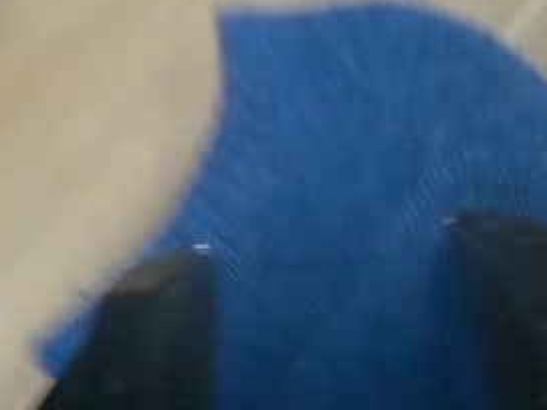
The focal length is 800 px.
[request] What depth does the camera see the surface at (124, 160) at? Give it in cm. Round it. Format: JSON
[reply] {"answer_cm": 14}
[request] Is it the surface at (202, 257) or the surface at (305, 116) that's closer to the camera? Format: JSON
[reply] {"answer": "surface at (202, 257)"}
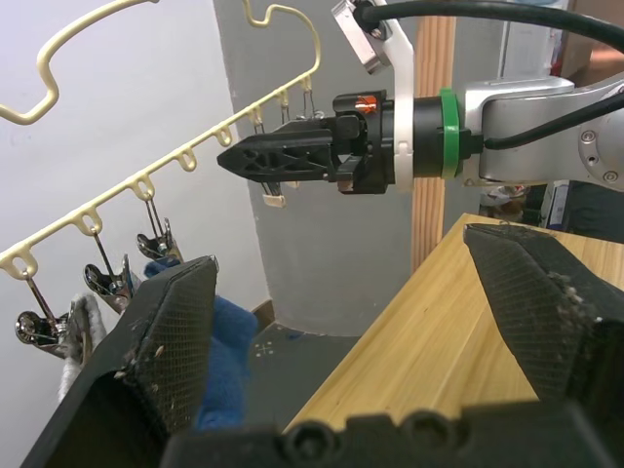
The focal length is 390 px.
[request] What depth does the camera see the surface at (593, 293) at? Give it in cm. Round it. Format: JSON
[reply] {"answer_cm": 6}
[request] Is it the surface at (493, 295) or the surface at (439, 61) that's closer to the camera? Format: JSON
[reply] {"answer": "surface at (493, 295)"}
